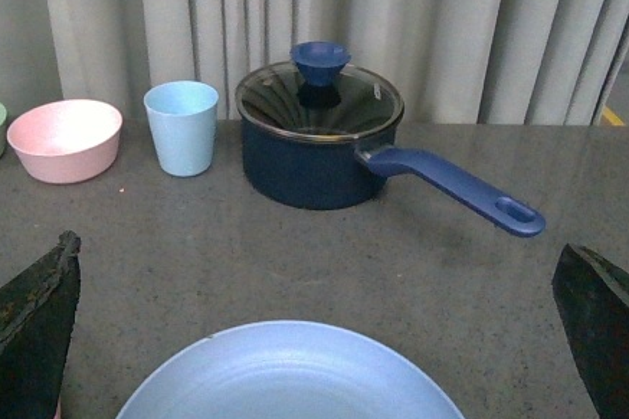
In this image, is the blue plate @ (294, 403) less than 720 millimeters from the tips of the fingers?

Yes

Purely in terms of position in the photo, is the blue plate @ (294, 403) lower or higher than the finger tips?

Lower

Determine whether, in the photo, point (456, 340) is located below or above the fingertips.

Below

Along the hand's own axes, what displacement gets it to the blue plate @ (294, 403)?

Right 10 millimeters, then down 270 millimeters, then forward 157 millimeters

